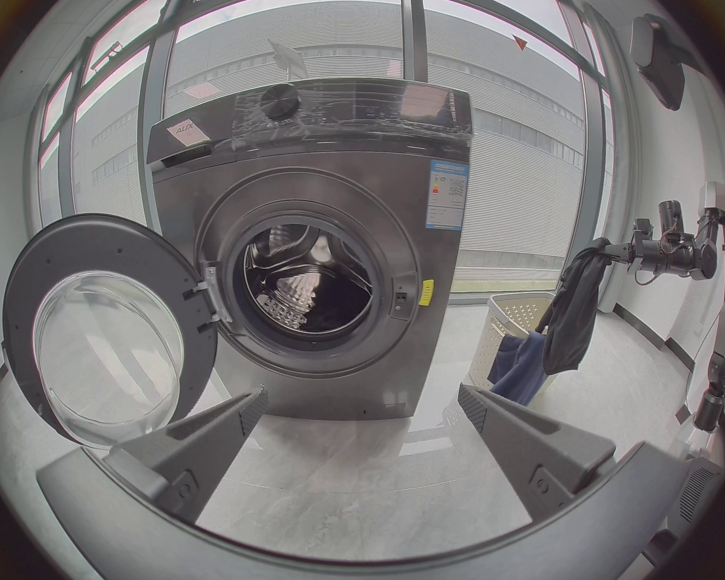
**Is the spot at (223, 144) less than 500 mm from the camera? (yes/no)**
Yes.

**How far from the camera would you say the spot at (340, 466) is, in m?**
About 0.462 m.

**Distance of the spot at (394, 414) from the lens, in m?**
About 0.574 m.

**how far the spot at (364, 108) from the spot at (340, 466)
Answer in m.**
About 0.790 m.

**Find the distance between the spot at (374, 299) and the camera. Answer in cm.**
About 38.3 cm.

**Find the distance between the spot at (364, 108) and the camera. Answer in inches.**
About 8.9 in.

